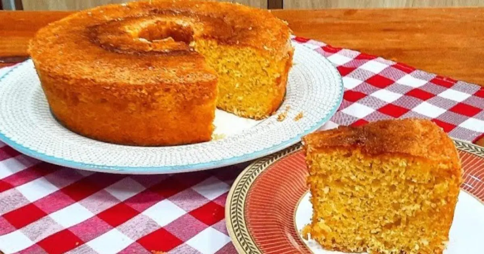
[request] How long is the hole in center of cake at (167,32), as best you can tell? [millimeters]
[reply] 50 mm
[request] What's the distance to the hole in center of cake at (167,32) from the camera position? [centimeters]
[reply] 85.3 cm
